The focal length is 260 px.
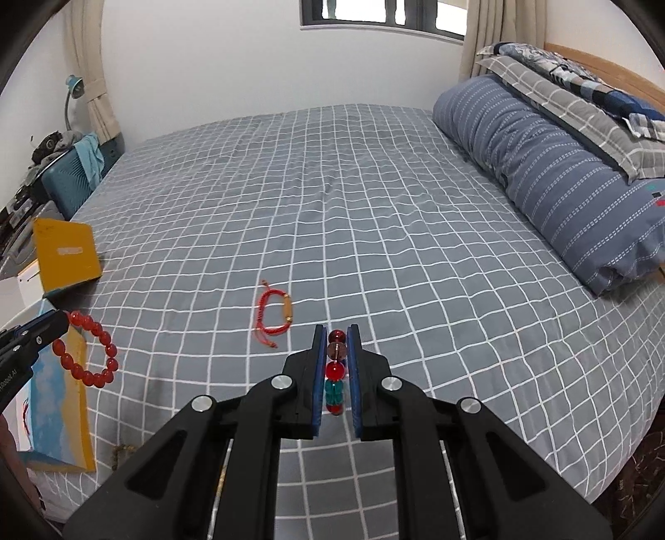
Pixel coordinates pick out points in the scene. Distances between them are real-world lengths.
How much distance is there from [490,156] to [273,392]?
75.9 cm

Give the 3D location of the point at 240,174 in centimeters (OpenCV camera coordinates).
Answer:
(-27.8, -27.0, 64.4)

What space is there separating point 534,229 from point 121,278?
891mm

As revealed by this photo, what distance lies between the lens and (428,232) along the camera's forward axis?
44.5 centimetres

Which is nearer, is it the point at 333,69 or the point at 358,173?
the point at 358,173

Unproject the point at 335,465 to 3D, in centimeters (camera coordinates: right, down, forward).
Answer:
(-0.4, 18.9, 19.6)

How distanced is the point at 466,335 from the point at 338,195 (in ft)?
1.293

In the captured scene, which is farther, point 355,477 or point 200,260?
point 200,260

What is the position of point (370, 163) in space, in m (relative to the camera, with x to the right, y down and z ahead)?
(0.086, -0.295, 0.663)

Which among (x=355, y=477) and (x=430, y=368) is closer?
(x=355, y=477)

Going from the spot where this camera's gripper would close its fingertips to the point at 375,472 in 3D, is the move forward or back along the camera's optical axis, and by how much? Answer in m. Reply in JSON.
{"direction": "forward", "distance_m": 0.060}

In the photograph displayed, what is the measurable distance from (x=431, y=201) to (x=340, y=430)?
0.481m

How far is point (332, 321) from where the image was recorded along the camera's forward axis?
1.027 ft

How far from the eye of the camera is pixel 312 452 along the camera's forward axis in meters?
0.205

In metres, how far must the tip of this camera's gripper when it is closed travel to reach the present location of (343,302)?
0.205

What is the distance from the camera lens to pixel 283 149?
74.1 centimetres

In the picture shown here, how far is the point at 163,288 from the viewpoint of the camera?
352mm

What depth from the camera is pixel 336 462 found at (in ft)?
0.649

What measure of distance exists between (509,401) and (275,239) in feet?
1.413

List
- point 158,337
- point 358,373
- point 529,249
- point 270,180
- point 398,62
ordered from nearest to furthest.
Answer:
point 358,373
point 158,337
point 529,249
point 270,180
point 398,62

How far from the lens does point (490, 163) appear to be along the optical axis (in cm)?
58.9

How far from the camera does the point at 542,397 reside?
217 millimetres

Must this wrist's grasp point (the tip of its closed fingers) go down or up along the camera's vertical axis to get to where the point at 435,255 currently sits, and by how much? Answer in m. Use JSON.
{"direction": "up", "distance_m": 0.061}

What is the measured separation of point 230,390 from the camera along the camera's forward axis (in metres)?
0.245

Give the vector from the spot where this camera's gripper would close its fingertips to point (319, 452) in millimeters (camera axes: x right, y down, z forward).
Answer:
(-20, 143, 76)

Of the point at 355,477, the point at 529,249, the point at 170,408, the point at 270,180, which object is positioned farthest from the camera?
the point at 270,180

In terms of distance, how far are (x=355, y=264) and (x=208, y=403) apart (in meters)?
0.337
